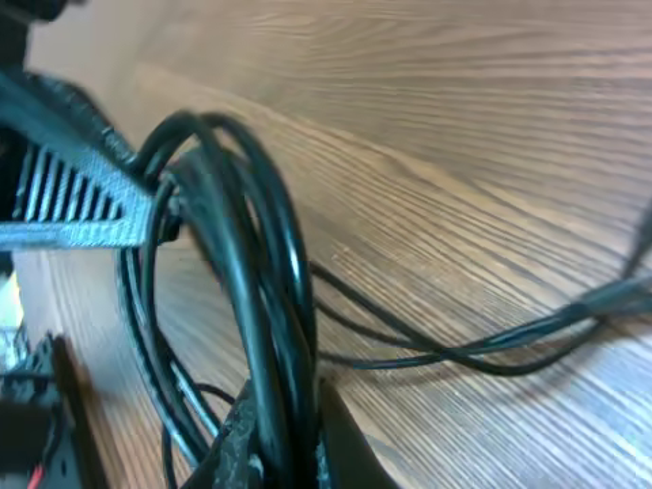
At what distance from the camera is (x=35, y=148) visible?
14.5 centimetres

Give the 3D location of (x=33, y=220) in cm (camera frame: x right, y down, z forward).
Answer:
(-10.2, -0.8, 14.7)

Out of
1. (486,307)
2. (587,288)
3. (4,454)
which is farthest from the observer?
(4,454)

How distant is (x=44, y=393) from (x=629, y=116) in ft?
1.78

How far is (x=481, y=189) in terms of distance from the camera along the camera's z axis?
28.7 cm

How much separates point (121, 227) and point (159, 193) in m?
0.02

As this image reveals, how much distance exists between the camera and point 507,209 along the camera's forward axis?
27.1cm

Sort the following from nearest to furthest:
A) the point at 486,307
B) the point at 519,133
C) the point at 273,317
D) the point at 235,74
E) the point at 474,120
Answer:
1. the point at 273,317
2. the point at 486,307
3. the point at 519,133
4. the point at 474,120
5. the point at 235,74

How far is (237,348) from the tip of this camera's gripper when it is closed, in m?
0.27

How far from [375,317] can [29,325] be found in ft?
1.81

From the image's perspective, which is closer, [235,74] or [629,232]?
[629,232]

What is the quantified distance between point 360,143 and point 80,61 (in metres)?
0.78

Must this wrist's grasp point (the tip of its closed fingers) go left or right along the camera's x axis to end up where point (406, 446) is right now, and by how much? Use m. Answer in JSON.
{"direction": "right", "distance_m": 0.049}

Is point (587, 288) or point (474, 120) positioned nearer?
point (587, 288)

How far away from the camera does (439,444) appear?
9.29 inches

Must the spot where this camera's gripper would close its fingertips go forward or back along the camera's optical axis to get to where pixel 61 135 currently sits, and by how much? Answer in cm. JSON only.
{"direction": "forward", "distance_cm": 4.4}

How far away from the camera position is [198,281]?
416mm

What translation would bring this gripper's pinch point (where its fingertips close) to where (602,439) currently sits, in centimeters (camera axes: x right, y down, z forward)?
(12.7, 5.2, 10.5)

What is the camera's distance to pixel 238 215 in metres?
0.09

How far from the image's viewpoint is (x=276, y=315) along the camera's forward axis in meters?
0.08

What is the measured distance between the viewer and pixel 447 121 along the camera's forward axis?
32.7cm

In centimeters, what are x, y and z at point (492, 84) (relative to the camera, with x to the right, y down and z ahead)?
(11.8, -11.4, 31.8)

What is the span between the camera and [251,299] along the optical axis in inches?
3.15

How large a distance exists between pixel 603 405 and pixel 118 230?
0.22 metres

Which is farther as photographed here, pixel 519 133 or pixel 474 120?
pixel 474 120

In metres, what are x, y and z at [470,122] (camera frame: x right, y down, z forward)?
(0.102, -0.086, 0.315)

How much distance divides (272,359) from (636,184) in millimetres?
240
